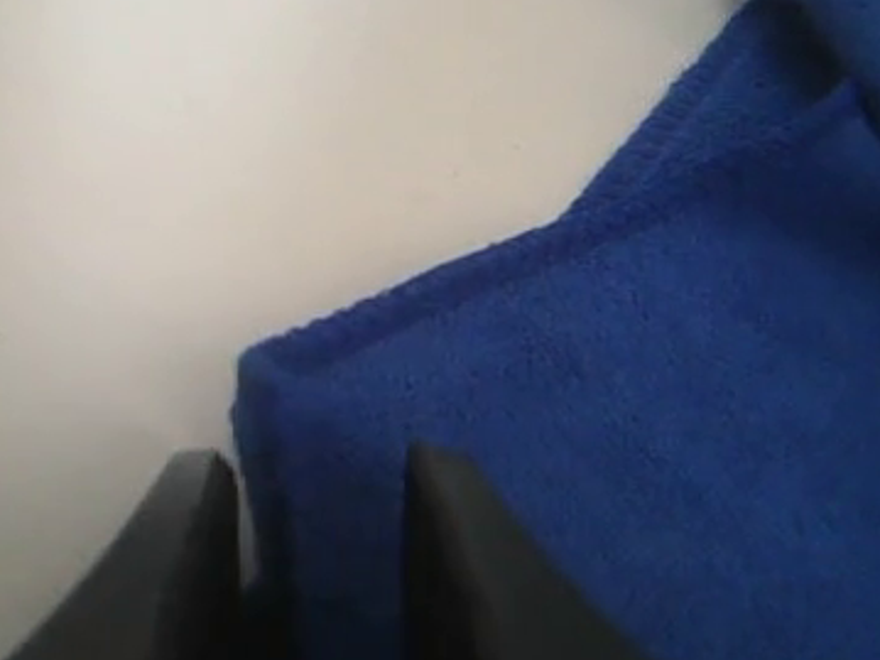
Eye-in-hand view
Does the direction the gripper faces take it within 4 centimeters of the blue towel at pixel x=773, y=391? no
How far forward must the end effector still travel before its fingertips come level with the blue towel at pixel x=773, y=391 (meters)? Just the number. 0.043
